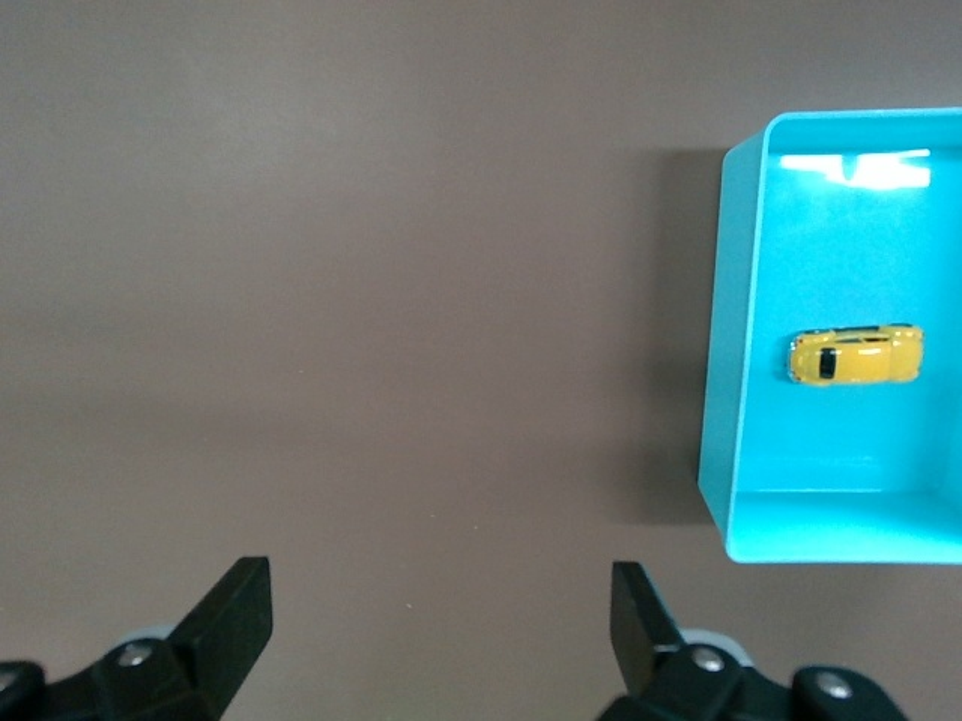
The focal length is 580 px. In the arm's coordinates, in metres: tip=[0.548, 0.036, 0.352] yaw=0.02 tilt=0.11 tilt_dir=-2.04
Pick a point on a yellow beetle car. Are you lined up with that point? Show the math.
Yellow beetle car: at (869, 353)
Where the gripper would land: (488, 347)
Error right in the image ≈ 0.308 m
Error up in the image ≈ -0.001 m
Image right, in the arm's axes = (cos(yaw), sin(yaw)) = (cos(0.02), sin(0.02)) = (1.000, 0.020)
Image up, in the arm's axes = (-sin(yaw), cos(yaw)) = (-0.020, 1.000)
Move = error right · image right + error up · image up = 0.308 · (1.000, 0.020) + (-0.001) · (-0.020, 1.000) = (0.308, 0.005) m
New position = tip + move = (0.548, 0.036) + (0.308, 0.005) = (0.856, 0.041) m
Distance to move = √(0.308² + 0.005²) = 0.308 m
Lined up (within 0.02 m)? 0.308 ≥ 0.02, so no
